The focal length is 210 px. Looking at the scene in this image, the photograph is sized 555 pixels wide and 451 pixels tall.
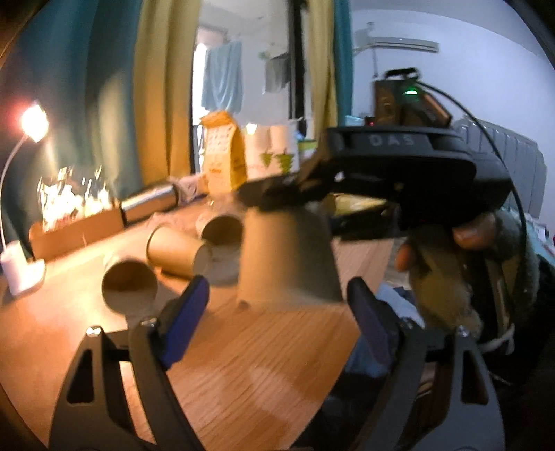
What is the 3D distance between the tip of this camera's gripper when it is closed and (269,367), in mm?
93

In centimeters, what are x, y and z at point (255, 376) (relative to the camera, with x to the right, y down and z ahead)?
(-1.7, 12.8, 14.6)

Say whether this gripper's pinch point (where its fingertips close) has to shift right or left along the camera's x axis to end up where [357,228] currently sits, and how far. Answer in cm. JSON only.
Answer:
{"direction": "right", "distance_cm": 6.7}

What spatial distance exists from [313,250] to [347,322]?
0.14 metres

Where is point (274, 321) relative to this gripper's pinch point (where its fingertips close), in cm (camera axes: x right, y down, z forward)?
(-0.1, 6.7, 7.9)

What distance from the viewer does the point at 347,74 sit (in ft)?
3.74

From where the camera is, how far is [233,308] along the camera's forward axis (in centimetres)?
22.7

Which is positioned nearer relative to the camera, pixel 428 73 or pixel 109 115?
pixel 109 115

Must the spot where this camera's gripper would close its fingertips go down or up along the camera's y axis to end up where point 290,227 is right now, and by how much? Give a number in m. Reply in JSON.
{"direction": "up", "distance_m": 0.033}

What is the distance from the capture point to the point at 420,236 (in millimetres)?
108

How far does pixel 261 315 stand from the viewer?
217 millimetres

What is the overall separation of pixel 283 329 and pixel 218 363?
0.243ft

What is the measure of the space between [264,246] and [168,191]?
49.5 cm

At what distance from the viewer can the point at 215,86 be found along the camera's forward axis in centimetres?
144.4

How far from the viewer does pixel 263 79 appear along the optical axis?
5.923 feet

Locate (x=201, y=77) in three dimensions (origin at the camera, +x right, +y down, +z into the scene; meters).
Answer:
(-0.654, -1.282, 1.447)

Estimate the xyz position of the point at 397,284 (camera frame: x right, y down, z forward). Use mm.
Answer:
(835, 415, 1258)

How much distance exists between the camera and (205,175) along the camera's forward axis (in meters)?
0.64

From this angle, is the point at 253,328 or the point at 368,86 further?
the point at 368,86

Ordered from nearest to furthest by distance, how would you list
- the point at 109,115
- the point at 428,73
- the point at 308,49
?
the point at 109,115 < the point at 308,49 < the point at 428,73

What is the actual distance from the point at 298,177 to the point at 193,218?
1.424 ft

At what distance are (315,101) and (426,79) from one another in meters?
1.59

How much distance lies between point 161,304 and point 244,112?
169.9 cm

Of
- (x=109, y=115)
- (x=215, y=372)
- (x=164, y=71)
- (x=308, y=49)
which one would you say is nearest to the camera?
(x=215, y=372)

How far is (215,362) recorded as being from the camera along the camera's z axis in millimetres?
157

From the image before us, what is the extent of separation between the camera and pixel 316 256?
0.11m

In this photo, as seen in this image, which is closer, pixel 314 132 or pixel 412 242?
pixel 412 242
